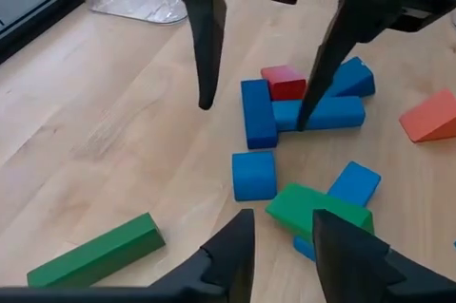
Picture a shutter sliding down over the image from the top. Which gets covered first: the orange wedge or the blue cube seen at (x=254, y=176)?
The orange wedge.
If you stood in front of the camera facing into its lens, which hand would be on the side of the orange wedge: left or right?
Left.
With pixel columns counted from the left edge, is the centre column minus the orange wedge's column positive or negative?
Negative.
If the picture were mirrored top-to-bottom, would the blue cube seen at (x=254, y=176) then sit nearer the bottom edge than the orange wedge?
No.
